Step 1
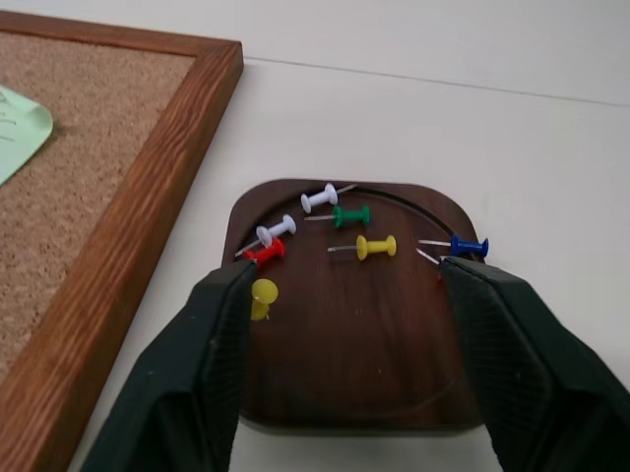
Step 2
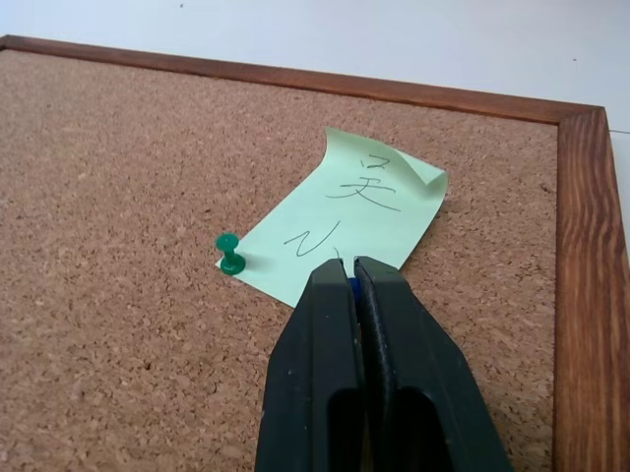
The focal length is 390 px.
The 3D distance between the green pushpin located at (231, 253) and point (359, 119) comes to 9.6 centimetres.
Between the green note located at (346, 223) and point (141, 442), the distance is 8.3 centimetres.
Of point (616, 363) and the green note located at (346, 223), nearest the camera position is point (616, 363).
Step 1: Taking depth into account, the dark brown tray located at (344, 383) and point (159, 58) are 17.9 centimetres apart.
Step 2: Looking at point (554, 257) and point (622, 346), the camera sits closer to point (622, 346).
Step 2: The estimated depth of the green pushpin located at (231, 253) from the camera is 11.4 centimetres.
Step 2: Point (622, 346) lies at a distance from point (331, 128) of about 12.0 centimetres.
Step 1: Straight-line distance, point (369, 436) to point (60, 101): 18.3 centimetres.
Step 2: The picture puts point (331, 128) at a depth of 16.1 centimetres.
